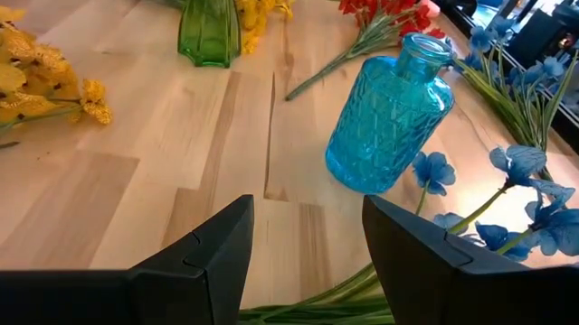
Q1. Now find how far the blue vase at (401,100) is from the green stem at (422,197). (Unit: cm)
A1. roughly 9.1cm

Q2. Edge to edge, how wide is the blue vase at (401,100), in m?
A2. roughly 0.057m

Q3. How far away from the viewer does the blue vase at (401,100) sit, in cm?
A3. roughly 17.3cm

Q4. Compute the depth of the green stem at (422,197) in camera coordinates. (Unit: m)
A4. roughly 0.226m

